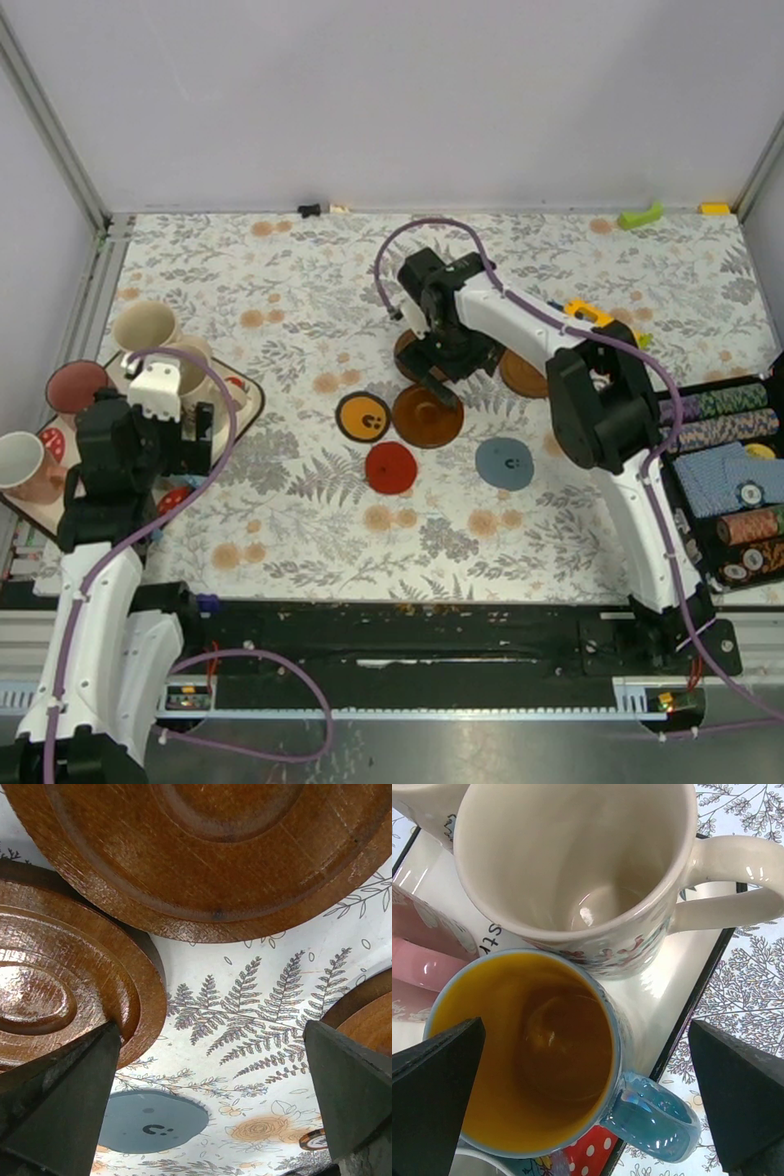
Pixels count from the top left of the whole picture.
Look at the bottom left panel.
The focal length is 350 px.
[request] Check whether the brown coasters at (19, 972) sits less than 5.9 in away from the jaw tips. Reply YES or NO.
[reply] YES
